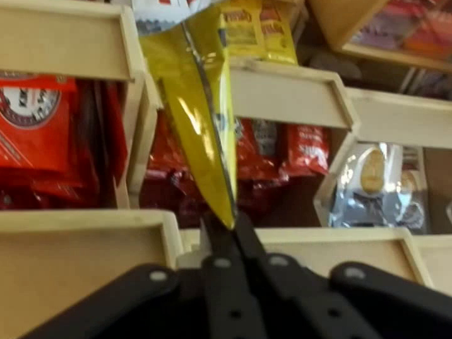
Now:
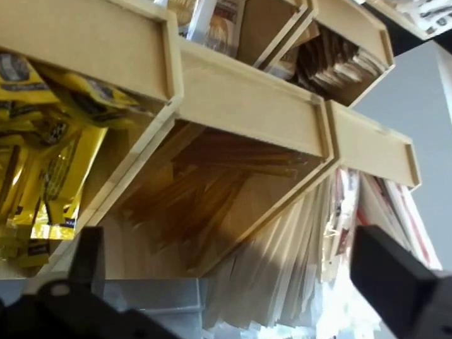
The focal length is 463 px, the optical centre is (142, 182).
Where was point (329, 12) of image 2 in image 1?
out of view
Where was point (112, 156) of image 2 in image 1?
out of view
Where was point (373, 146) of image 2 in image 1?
out of view
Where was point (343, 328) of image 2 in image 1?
out of view
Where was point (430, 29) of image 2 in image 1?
out of view
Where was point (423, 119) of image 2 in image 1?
out of view
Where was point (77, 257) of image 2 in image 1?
on the gripper
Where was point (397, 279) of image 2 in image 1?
on the gripper
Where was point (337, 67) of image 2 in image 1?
out of view
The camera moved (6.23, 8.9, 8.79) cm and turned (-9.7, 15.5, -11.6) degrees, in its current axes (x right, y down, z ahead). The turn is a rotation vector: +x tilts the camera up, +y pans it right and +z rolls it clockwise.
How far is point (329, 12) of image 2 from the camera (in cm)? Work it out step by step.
Same point in image 1: out of view, so can't triangulate
Depth ≈ 40.4 cm
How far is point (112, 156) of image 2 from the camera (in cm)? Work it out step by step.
Same point in image 1: out of view, so can't triangulate
Depth ≈ 25.5 cm
